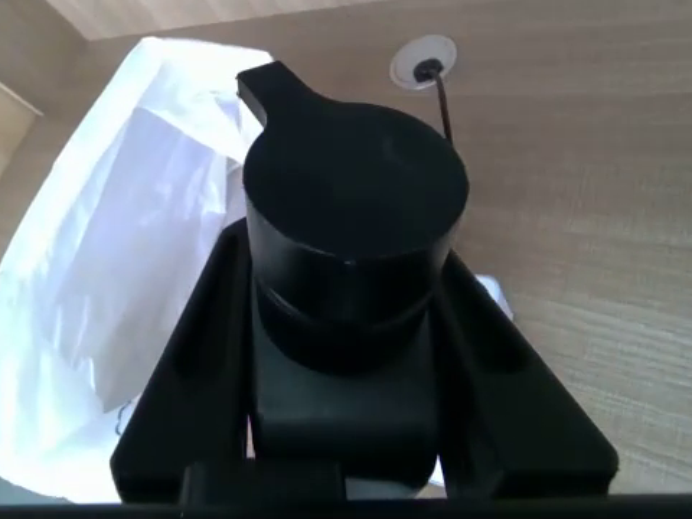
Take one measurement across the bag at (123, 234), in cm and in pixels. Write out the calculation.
Physical size ≈ 33.1 cm
Opposite edges: (14, 482), (208, 44)
Size in pixels = sqrt((208 - 14)^2 + (482 - 44)^2) = 479 px
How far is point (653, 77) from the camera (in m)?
0.299
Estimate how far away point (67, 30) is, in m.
0.702
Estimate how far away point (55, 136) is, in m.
0.661
